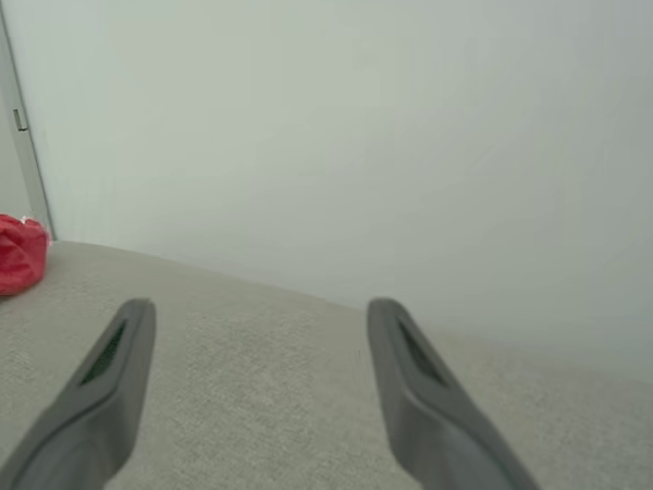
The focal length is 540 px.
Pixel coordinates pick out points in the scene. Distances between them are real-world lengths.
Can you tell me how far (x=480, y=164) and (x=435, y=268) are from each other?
0.115 m

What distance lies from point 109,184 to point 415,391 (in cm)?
82.6

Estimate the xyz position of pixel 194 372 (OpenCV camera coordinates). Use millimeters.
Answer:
(-82, 79, 317)

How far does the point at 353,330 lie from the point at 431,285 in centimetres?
21.2

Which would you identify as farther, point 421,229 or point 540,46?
point 421,229

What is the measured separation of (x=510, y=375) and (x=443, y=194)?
0.818ft

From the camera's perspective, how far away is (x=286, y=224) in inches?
25.94

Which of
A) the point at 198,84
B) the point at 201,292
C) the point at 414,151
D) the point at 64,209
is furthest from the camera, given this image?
the point at 64,209

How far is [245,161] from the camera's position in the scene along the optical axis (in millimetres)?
665

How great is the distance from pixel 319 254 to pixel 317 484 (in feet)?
1.385

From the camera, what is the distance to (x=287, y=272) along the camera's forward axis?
2.232 feet

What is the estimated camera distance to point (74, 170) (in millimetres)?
852

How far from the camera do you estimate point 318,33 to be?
56.9 cm

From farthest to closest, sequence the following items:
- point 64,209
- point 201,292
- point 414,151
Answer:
point 64,209 > point 414,151 > point 201,292

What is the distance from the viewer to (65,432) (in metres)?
0.070

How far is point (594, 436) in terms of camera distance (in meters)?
0.283

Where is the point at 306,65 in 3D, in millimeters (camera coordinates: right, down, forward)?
(-24, -192, 586)

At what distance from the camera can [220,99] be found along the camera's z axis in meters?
0.657

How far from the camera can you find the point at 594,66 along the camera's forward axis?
462mm

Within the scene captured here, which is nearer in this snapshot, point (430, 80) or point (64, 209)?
point (430, 80)

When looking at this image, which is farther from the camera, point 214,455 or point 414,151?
point 414,151

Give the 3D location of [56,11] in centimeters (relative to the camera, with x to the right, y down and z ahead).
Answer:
(-39.8, -34.7, 75.5)

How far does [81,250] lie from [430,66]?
404mm
